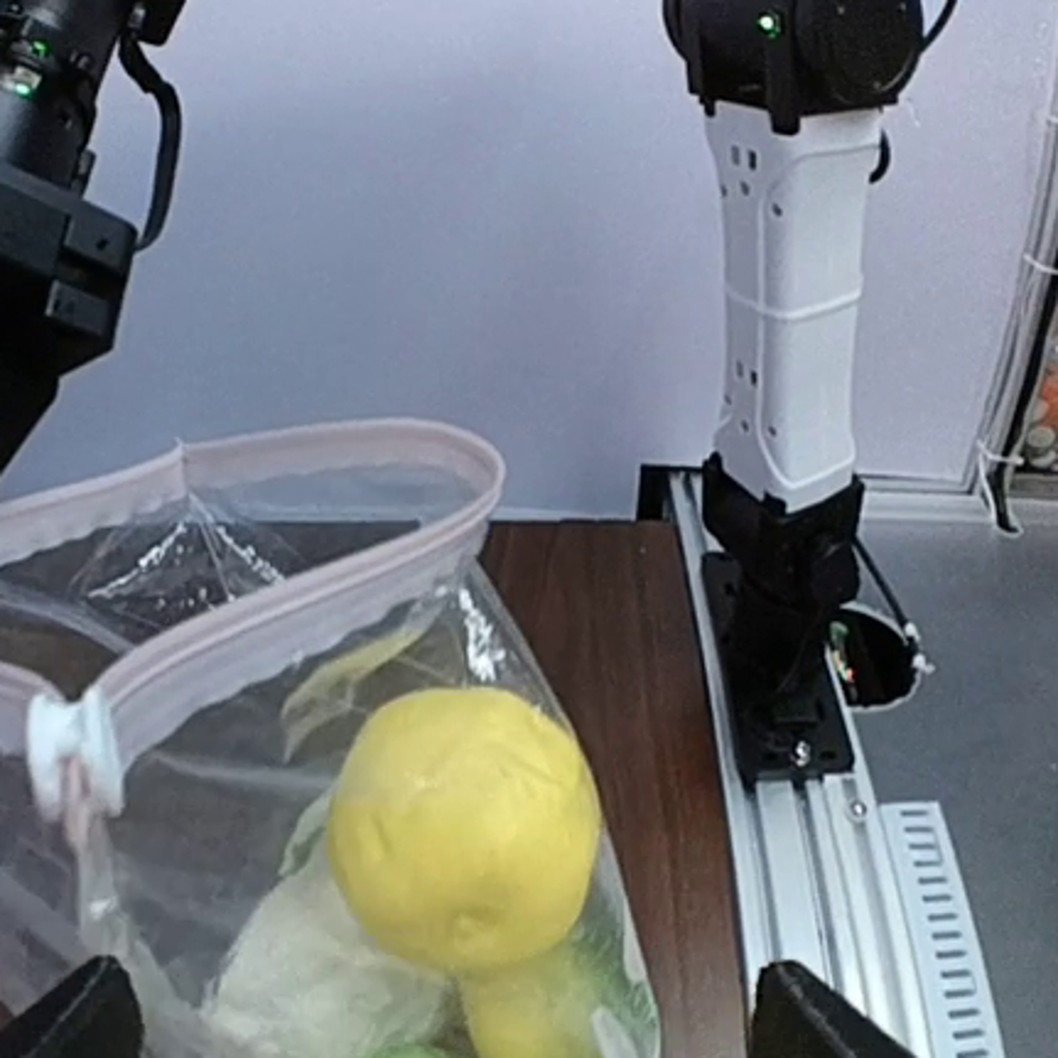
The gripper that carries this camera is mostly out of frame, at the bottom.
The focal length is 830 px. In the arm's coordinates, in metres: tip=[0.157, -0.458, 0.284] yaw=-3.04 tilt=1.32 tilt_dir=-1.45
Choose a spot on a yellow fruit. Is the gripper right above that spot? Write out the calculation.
Yellow fruit: at (467, 808)
Where the gripper would land: below the picture
Offset right in the picture: about 0.001 m
Offset up in the picture: about 0.075 m
Picture right, in the arm's axes = (cos(yaw), sin(yaw)) = (cos(-3.04), sin(-3.04)) = (-0.995, -0.101)
Picture up, in the arm's axes = (-sin(yaw), cos(yaw)) = (0.101, -0.995)
Move = offset right * picture right + offset up * picture up = 0.001 * (-0.995, -0.101) + 0.075 * (0.101, -0.995) = (0.007, -0.075) m
New position = tip + move = (0.157, -0.458) + (0.007, -0.075) = (0.164, -0.533) m
Distance to move = sqrt(0.007^2 + (-0.075)^2) = 0.075 m
Lined up (within 0.02 m)? 0.075 >= 0.02, so no
